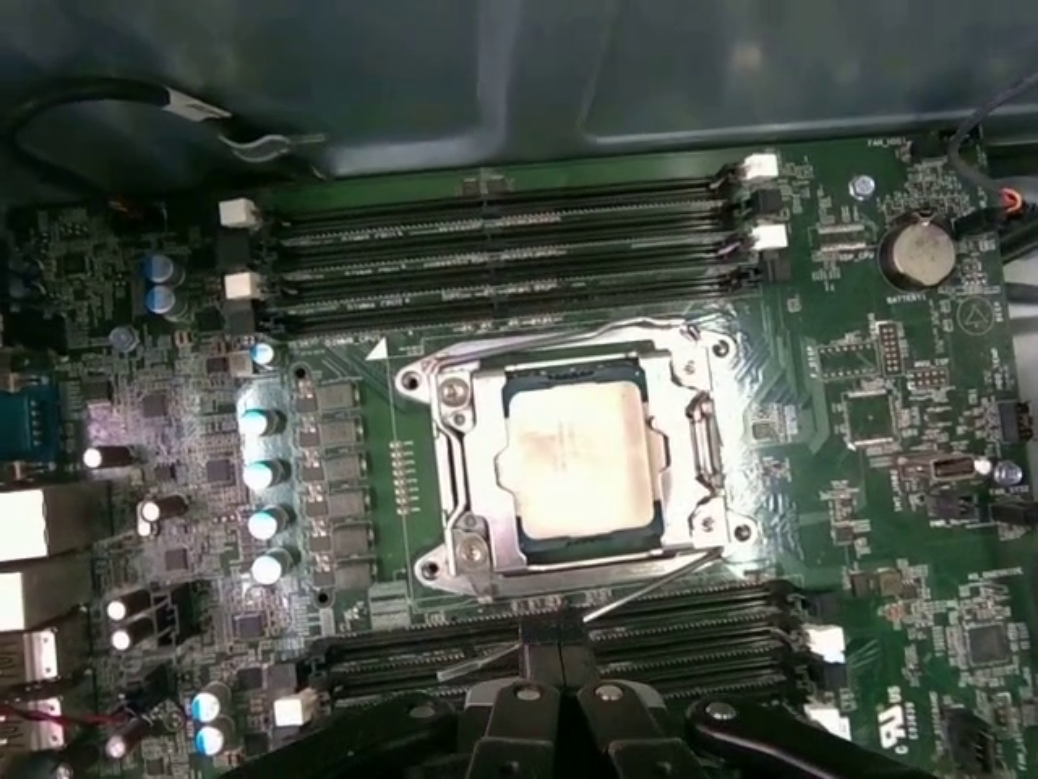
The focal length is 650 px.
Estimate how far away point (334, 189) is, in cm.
19.2
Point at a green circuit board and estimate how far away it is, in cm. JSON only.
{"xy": [855, 380], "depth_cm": 19.9}
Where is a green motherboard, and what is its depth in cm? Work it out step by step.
Pixel: (445, 341)
Endpoints: (110, 509), (1025, 452)
Span in the image = sqrt((1025 - 110)^2 + (509 - 452)^2) = 917 px
True span: about 27.9 cm
Distance from the camera = focal length * true span / span in the image = 650 * 27.9 / 917 = 19.8 cm
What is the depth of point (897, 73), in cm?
17.0
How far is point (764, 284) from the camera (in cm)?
19.8
